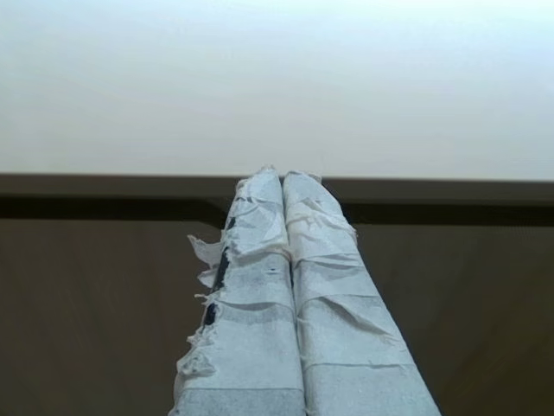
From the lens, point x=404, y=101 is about 10 inches away.
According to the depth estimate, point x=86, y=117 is 9 inches from the camera.
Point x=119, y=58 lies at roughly 10 inches from the camera.
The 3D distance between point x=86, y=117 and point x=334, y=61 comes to 4 inches.
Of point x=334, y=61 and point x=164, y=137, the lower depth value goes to point x=164, y=137.
